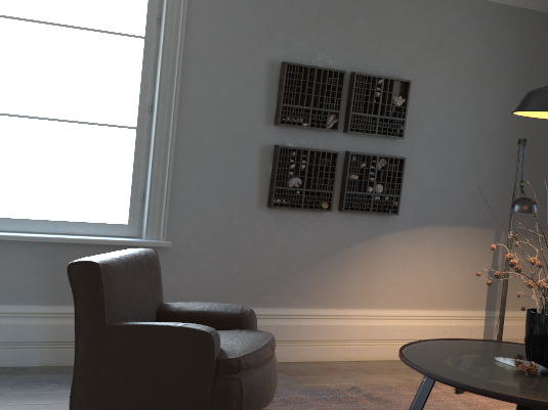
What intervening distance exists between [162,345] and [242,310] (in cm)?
72

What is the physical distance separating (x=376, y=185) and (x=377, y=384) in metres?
1.40

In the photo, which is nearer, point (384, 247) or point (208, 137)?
point (208, 137)

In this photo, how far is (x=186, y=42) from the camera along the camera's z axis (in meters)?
5.62

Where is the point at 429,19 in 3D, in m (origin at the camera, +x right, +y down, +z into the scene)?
(1.10, -1.32, 6.47)

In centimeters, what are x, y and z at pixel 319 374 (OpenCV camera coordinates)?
(29, 109, 584)

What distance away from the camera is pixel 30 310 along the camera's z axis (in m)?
5.29

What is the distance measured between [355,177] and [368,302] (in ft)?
2.98

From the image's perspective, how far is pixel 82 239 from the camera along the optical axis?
5.35 m

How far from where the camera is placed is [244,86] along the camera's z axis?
5834 millimetres

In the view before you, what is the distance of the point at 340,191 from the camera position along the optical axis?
6.23m

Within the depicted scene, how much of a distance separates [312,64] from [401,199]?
1186 millimetres

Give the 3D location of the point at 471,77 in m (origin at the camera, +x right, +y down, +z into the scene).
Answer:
(1.44, -0.94, 6.69)

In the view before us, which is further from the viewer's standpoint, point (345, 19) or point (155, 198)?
point (345, 19)

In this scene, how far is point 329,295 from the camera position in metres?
6.28

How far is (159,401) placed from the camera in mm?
4160

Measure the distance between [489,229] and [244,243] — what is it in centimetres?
205

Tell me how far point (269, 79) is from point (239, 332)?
1949 millimetres

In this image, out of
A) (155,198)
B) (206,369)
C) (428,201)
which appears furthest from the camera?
(428,201)

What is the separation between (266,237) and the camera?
6.01 m

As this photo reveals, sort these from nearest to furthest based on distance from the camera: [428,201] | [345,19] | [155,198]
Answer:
[155,198]
[345,19]
[428,201]

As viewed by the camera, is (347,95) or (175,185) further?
(347,95)

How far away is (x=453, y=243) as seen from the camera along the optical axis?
6.75m
